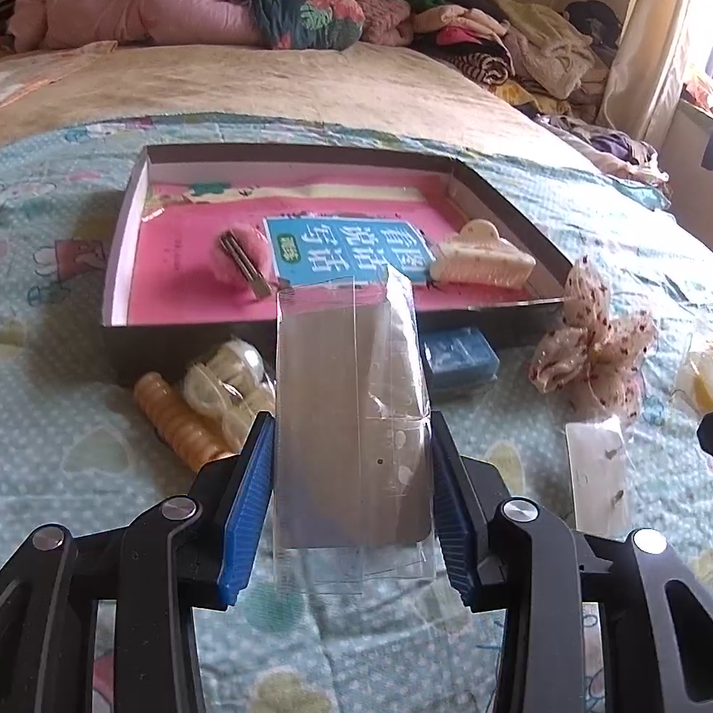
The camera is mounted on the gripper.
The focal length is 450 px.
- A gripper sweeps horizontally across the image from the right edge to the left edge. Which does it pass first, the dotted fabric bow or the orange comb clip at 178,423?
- the dotted fabric bow
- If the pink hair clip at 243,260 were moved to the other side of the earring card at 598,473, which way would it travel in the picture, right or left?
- right
